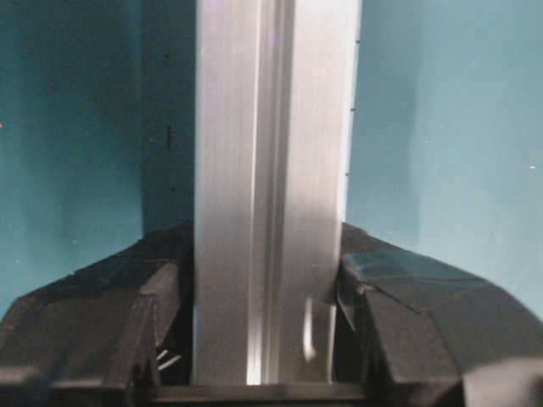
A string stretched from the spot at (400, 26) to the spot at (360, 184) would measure 4.4 centimeters.
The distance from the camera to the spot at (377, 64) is 14.6 centimeters.
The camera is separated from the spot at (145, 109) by 15.0 centimeters.
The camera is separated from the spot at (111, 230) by 15.6 centimeters.
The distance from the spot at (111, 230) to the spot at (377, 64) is 8.8 centimeters.
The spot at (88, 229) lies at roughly 15.6 centimeters from the camera.
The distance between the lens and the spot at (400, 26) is 14.4 centimeters.
